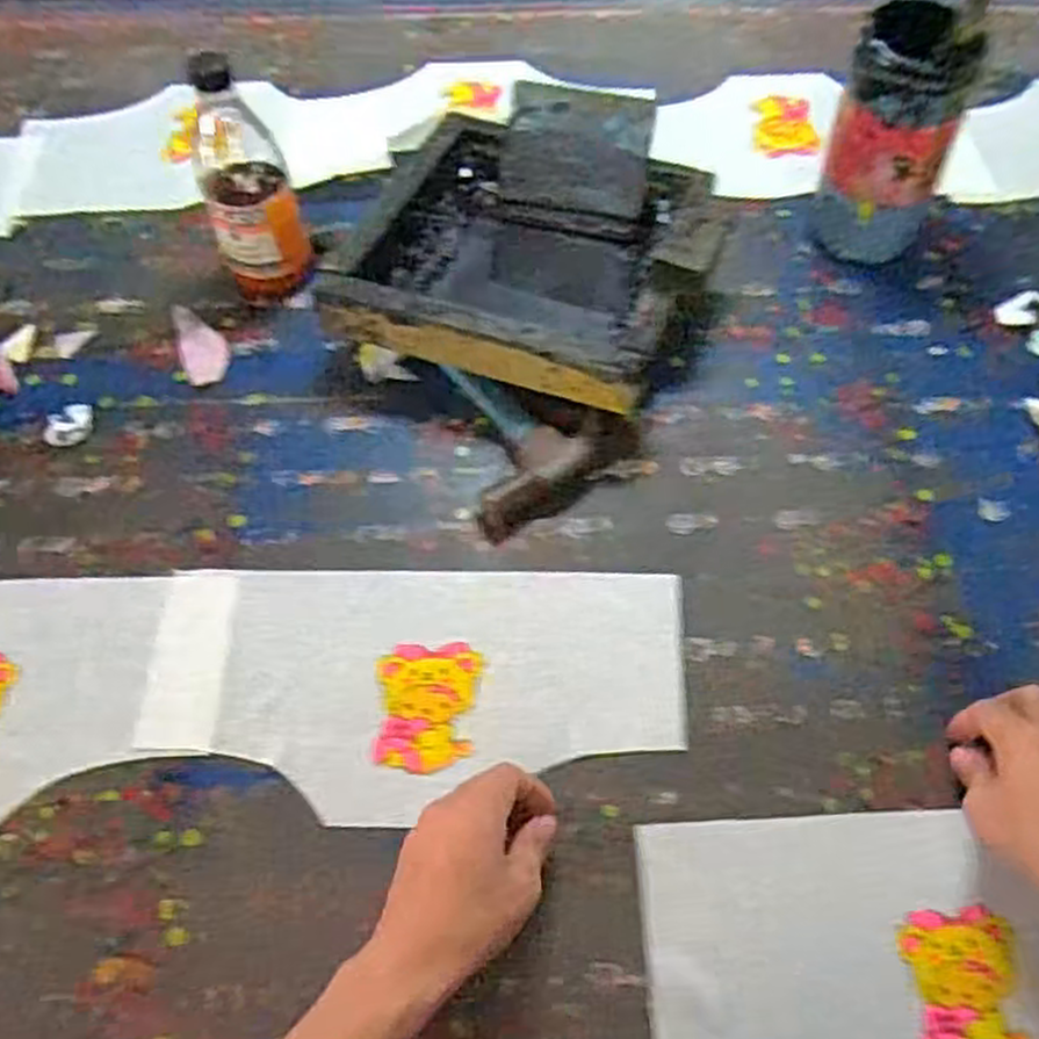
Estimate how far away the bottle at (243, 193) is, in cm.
68.3
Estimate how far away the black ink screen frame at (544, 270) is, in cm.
72.5
